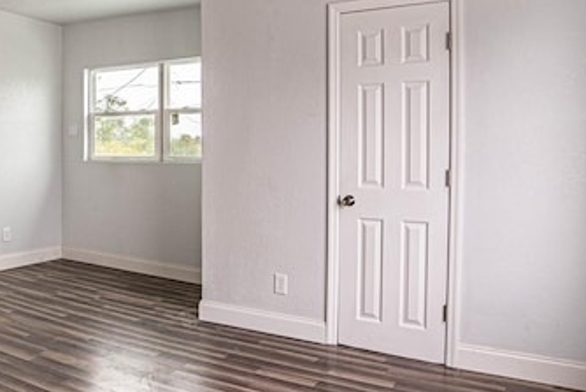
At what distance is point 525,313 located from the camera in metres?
3.40

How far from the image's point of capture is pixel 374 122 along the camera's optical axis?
11.9ft

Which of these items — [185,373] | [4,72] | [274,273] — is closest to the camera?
[185,373]

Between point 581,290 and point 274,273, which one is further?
point 274,273

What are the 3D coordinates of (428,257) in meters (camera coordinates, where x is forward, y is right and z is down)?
(3.56, 0.78, 0.36)

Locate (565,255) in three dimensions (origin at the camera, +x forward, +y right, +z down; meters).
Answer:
(3.31, 1.41, 0.31)

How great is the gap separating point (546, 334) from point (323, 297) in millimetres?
1240

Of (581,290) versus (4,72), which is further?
(4,72)

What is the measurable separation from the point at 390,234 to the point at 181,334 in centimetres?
155

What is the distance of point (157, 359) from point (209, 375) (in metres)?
0.39

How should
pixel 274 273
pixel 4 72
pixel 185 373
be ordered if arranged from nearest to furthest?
pixel 185 373
pixel 274 273
pixel 4 72

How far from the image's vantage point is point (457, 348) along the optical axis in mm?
3535

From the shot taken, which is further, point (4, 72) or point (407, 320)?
point (4, 72)

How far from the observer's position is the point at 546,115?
328 centimetres

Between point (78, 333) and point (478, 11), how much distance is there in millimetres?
3245

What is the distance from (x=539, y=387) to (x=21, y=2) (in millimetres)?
4981

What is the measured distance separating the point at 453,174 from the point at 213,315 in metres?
1.95

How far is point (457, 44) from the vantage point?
133 inches

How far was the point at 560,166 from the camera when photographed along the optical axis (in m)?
3.28

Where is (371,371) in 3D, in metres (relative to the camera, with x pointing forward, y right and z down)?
(3.41, 0.42, 1.01)

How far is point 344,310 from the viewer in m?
3.79

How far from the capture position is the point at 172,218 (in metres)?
5.38

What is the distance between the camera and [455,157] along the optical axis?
345 centimetres
